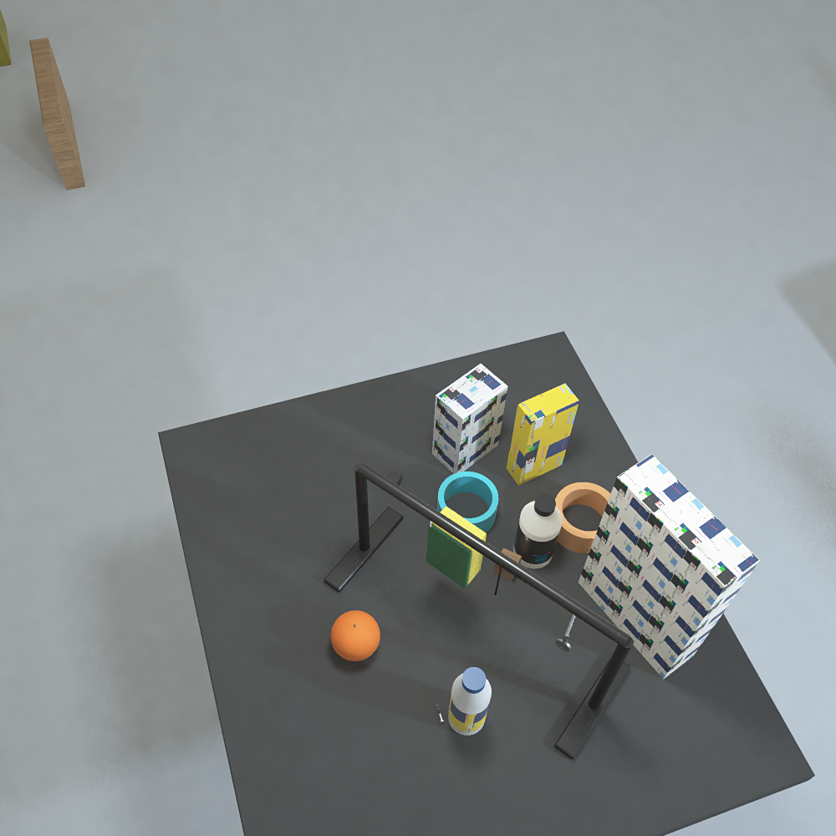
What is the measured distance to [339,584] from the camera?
4.564 feet

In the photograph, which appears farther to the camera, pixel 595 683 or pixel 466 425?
pixel 466 425

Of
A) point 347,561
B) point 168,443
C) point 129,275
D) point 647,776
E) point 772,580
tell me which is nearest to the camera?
point 647,776

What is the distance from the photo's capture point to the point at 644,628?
4.271 feet

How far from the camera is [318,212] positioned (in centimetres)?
293.2

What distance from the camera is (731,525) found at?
230.1cm

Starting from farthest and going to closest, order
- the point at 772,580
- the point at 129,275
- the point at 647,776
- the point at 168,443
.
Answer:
1. the point at 129,275
2. the point at 772,580
3. the point at 168,443
4. the point at 647,776

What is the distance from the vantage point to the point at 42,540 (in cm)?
223.3

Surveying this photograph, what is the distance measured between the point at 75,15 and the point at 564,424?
9.977 feet

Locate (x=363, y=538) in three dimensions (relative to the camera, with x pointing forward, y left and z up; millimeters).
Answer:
(1393, 82, -181)

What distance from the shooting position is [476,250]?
284.9cm

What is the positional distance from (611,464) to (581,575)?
9.12 inches

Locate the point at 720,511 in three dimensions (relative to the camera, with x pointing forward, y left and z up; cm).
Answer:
(232.5, -75.7, -23.4)

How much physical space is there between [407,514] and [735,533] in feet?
3.757

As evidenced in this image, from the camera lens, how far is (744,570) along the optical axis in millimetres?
1096

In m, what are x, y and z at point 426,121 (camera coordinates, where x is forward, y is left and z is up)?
(3.216, -0.030, 1.028)

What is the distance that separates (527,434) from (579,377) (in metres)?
0.295

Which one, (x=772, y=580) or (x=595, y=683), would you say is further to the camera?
(x=772, y=580)

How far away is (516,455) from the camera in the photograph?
57.97 inches

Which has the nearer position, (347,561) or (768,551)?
(347,561)

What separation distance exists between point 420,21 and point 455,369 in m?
2.408

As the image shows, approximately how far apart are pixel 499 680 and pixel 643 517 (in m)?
0.340

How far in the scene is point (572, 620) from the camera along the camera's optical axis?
1160mm
